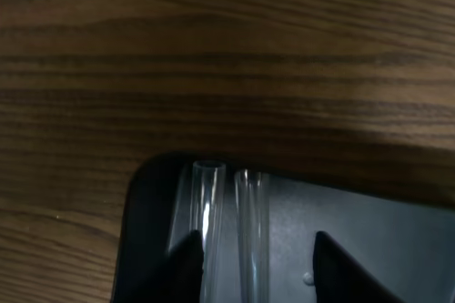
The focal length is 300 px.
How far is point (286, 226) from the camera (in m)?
0.162
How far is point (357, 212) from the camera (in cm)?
16.1
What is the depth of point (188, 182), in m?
0.160
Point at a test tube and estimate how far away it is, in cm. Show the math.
Location: (250, 179)
Edge pixels: (238, 237), (268, 236)
Size in pixels = sqrt((268 - 238)**2 + (237 - 236)**2) = 30 px
Actual size ~ 1.7 cm
Depth = focal length * actual size / size in pixels = 300 * 1.7 / 30 = 17.0 cm
